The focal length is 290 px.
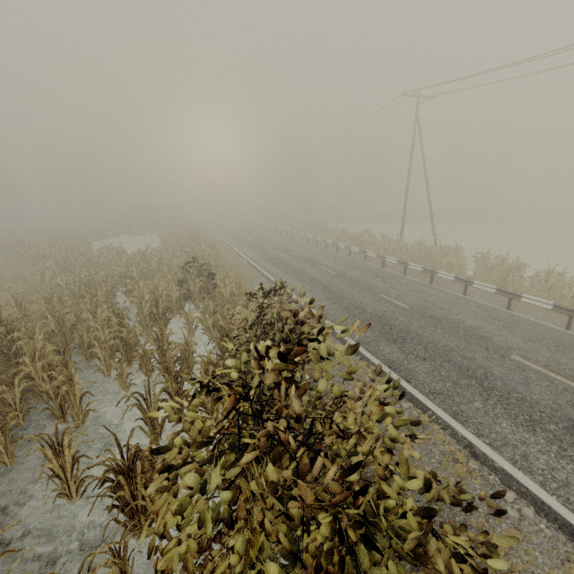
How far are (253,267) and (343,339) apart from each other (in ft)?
37.6

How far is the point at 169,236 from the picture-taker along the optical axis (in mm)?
30844

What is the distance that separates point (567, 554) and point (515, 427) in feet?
7.34

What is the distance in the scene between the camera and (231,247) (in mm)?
27500

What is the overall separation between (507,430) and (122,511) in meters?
7.15

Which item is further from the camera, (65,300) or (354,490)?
(65,300)

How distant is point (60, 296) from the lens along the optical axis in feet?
36.7

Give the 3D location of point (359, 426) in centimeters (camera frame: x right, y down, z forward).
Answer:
(75, 145, 298)

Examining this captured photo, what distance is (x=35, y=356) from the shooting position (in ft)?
24.7

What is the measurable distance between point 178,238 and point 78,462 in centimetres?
2848

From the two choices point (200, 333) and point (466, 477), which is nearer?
point (466, 477)

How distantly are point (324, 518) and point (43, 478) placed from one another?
654 cm

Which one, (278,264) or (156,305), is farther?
(278,264)

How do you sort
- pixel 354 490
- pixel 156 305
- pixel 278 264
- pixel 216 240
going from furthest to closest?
pixel 216 240 → pixel 278 264 → pixel 156 305 → pixel 354 490

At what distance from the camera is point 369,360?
8.53m

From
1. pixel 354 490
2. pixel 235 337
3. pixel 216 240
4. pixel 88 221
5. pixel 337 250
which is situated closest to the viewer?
pixel 354 490

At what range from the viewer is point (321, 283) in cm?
1541

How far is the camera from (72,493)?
5.09 metres

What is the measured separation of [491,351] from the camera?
28.2 feet

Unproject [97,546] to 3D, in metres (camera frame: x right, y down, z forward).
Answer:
(-3.01, 4.12, 4.55)

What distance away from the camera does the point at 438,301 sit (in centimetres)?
1259
